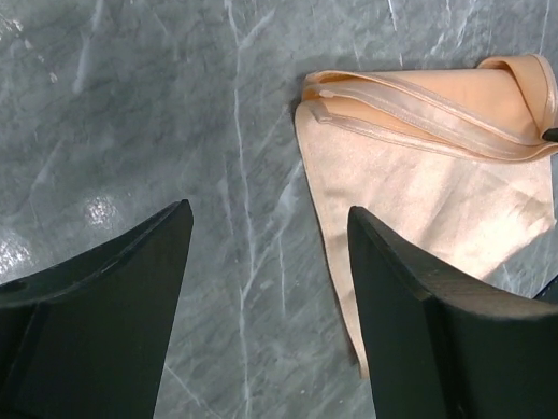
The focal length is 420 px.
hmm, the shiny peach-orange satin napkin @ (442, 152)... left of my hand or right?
right
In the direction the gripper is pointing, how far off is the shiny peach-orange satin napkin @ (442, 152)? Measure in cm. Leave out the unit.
11.5
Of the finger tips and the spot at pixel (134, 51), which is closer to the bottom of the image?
the finger tips
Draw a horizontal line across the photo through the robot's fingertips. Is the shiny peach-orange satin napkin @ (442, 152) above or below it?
above
